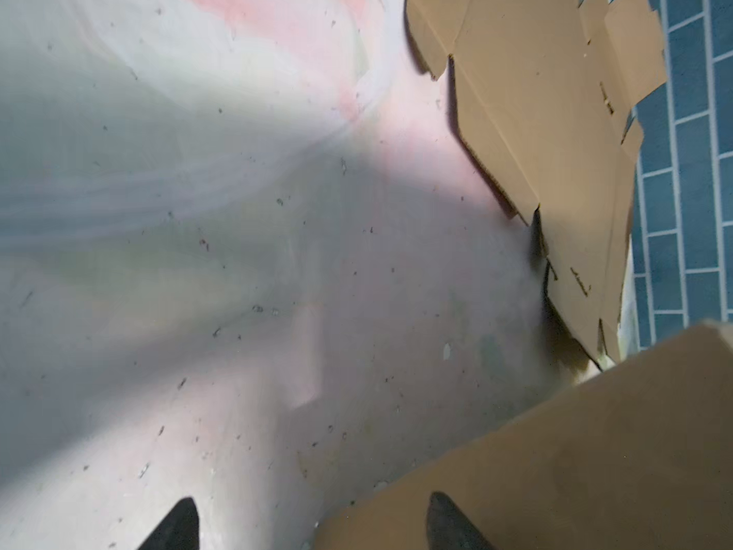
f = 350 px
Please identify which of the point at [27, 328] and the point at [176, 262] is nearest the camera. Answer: The point at [27, 328]
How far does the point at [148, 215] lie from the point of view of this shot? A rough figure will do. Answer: 12 cm
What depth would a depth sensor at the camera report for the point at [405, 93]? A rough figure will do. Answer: 24 cm
